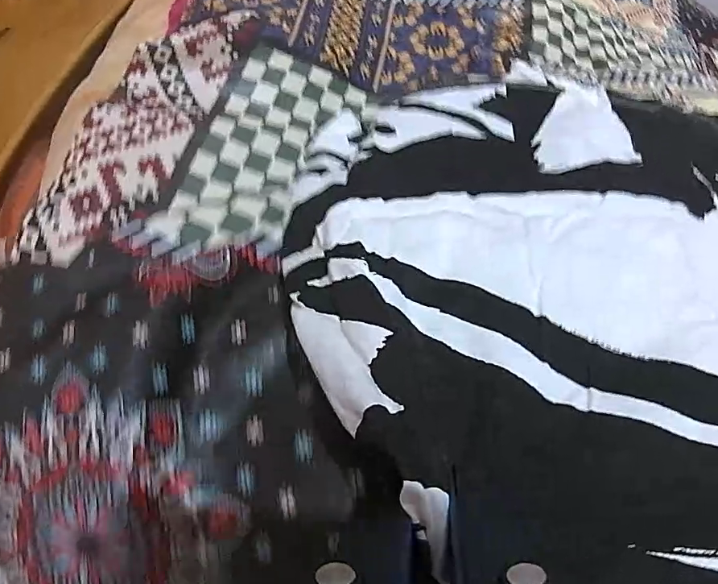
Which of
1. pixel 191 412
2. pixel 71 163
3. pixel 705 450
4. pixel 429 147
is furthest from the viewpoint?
pixel 71 163

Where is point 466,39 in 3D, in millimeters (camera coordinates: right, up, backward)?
(79, 208, -359)

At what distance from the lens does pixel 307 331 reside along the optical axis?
0.503 feet

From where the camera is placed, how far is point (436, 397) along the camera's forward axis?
0.425ft

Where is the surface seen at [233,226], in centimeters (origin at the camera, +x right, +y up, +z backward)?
(-5.7, 3.0, -22.0)

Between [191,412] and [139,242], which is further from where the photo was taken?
[139,242]

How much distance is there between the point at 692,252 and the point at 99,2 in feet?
1.824

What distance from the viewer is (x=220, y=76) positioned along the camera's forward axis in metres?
0.295

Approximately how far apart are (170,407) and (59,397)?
39 mm

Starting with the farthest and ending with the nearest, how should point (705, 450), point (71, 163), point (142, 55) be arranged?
point (142, 55) → point (71, 163) → point (705, 450)

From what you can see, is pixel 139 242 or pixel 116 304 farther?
pixel 139 242

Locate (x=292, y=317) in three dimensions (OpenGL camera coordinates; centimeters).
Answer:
(-2.4, -0.9, -17.8)

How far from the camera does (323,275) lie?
0.161 metres

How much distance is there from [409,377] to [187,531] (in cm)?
8.5

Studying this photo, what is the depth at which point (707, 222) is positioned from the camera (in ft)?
0.572

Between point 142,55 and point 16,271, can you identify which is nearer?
point 16,271

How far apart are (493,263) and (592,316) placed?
0.037 metres

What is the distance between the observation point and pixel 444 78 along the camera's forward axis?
345 mm

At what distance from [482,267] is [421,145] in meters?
0.077

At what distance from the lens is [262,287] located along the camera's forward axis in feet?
0.620

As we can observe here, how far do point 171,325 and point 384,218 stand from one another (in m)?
0.083

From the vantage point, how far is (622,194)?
7.16 inches

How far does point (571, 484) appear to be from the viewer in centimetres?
11.8
